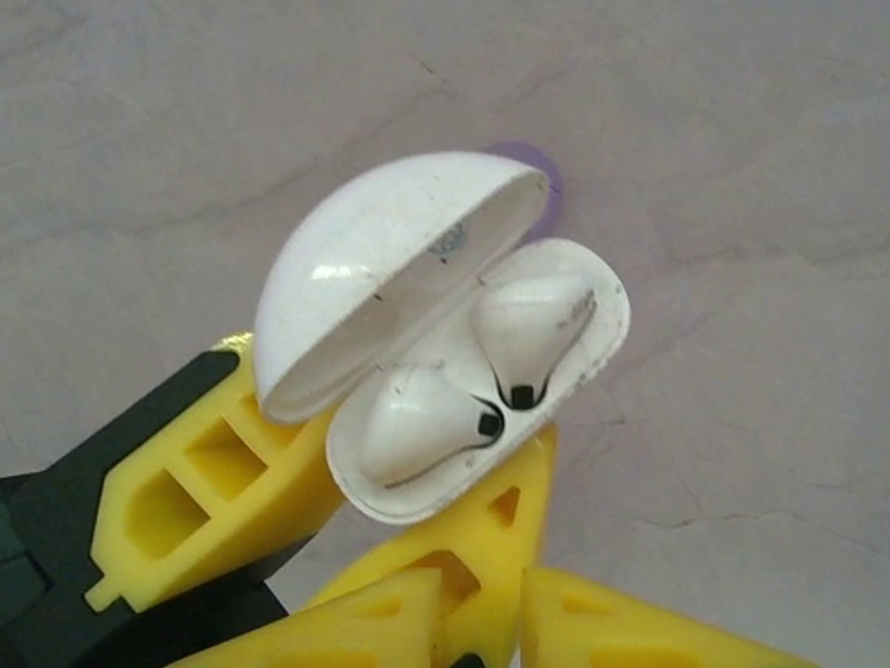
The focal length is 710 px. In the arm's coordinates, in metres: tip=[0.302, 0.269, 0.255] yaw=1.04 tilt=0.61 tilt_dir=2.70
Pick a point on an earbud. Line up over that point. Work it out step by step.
Earbud: pixel (526, 320)
Spot straight below the gripper: (482, 597)
Error right in the picture: about 0.007 m
Error up in the picture: about 0.036 m
Picture right, in the arm's axes = (cos(yaw), sin(yaw)) = (cos(1.04), sin(1.04)) = (0.506, 0.862)
Picture up, in the arm's axes = (-sin(yaw), cos(yaw)) = (-0.862, 0.506)
Move = error right * picture right + error up * picture up = 0.007 * (0.506, 0.862) + 0.036 * (-0.862, 0.506) = (-0.027, 0.024) m
New position = tip + move = (0.302, 0.269) + (-0.027, 0.024) = (0.275, 0.293) m
Length of the move = sqrt((-0.027)^2 + 0.024^2) = 0.036 m
Lined up before moving (within 0.02 m)? 0.036 >= 0.02, so no
